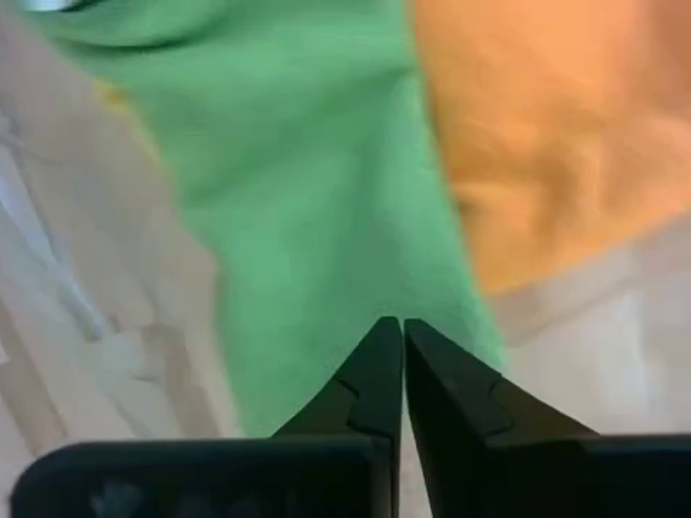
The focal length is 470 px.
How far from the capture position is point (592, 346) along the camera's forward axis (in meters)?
0.230

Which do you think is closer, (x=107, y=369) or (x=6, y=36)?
(x=6, y=36)

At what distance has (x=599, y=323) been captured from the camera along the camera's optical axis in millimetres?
227

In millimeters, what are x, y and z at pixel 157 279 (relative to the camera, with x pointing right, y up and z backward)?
(-92, -10, -233)

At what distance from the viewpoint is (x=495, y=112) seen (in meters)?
0.189

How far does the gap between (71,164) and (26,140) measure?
22mm

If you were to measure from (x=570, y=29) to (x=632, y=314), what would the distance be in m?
0.139

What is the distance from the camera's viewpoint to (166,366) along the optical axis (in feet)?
0.799

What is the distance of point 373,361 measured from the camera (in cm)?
7.9

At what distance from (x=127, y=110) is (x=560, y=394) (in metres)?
0.251

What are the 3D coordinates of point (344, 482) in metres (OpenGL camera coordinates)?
(0.000, -0.016, -0.034)

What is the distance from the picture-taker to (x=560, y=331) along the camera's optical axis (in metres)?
0.229

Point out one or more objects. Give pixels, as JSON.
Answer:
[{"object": "orange towel", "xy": [586, 131]}, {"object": "green towel", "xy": [314, 203]}]

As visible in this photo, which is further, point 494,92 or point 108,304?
point 108,304

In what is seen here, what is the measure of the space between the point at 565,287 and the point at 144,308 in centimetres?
20.8

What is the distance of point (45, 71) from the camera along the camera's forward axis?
0.212m

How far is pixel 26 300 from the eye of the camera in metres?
0.238
